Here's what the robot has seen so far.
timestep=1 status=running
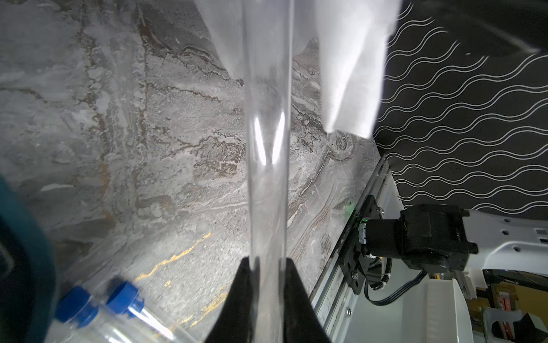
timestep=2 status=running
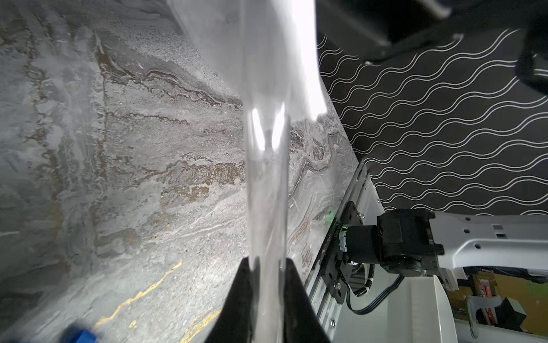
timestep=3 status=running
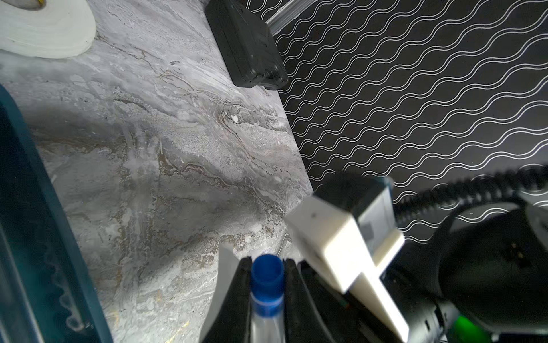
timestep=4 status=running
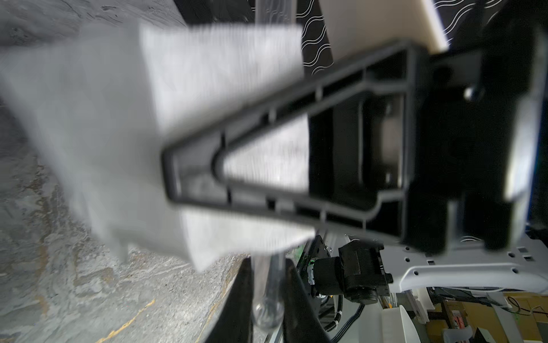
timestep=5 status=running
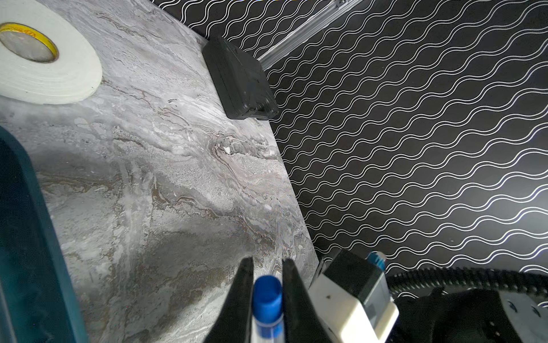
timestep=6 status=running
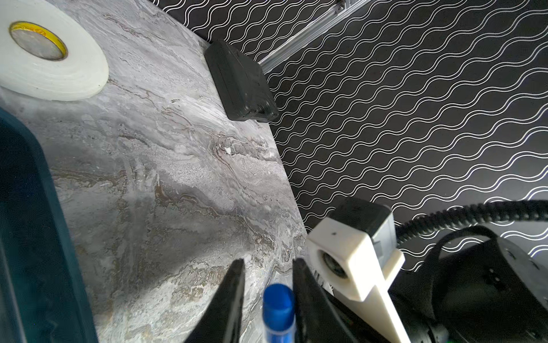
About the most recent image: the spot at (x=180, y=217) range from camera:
0.286 metres
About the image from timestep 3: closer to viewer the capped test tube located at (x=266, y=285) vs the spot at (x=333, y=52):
The capped test tube located at (x=266, y=285)
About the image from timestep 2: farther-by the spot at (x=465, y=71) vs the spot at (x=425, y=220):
0.124 metres
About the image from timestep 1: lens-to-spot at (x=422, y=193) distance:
0.560 metres
